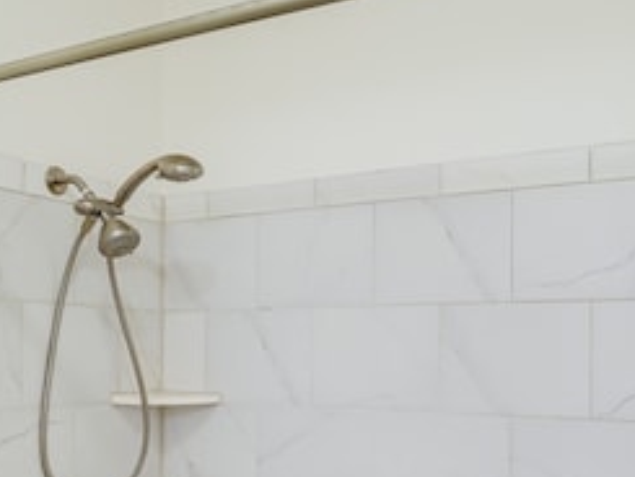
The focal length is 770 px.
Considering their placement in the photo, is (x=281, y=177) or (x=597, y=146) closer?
(x=597, y=146)

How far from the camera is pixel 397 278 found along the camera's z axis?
161 cm

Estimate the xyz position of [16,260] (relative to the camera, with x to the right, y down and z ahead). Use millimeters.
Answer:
(-594, 47, 1489)

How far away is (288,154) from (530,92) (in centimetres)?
54

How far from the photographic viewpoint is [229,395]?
1747 millimetres

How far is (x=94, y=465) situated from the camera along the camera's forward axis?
1.60 metres

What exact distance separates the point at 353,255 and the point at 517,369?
1.38 ft

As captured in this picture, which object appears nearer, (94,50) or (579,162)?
(94,50)

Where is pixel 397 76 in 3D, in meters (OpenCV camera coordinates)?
(0.17, -0.33, 1.73)

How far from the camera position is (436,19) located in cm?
171

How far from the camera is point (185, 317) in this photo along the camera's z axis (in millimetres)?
1836

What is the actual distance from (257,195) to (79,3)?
57 centimetres

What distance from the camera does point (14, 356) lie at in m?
1.46

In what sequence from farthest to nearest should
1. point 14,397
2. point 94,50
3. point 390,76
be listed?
point 390,76 > point 14,397 > point 94,50

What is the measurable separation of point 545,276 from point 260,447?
2.36 ft

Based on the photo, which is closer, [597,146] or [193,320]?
[597,146]

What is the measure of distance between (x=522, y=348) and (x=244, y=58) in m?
0.96

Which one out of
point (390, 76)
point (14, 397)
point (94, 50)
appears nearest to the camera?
point (94, 50)

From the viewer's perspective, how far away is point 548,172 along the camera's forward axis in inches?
59.5

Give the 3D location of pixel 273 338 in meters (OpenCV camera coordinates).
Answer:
(-0.10, 0.23, 1.72)

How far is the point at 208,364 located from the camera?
179 centimetres

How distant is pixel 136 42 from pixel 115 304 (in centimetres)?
74

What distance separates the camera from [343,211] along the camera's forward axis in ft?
5.58
